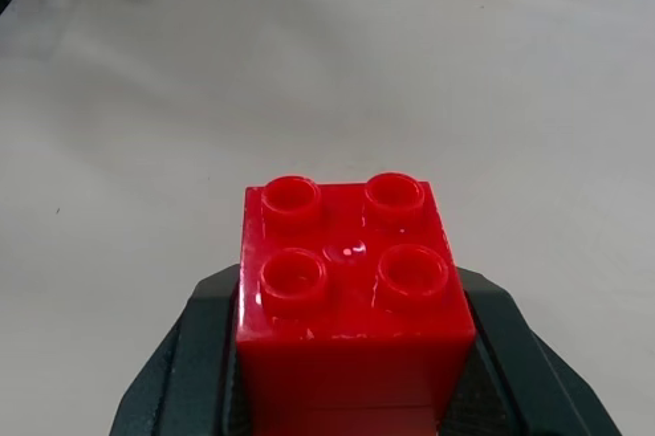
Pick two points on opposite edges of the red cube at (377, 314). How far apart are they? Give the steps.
Real size ~ 3.1 cm
Opposite edges: (237, 318), (468, 313)
Size in the image = sqrt((468 - 237)**2 + (318 - 313)**2) = 231 px
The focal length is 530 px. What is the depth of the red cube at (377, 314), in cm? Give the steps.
Distance from the camera = focal length * real size / size in the image = 530 * 3.1 / 231 = 7.1 cm
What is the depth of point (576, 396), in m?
0.06
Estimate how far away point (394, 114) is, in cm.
15.0
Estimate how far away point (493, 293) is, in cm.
7.6
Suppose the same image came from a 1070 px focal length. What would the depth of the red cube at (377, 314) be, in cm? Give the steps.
Distance from the camera = focal length * real size / size in the image = 1070 * 3.1 / 231 = 14.4 cm
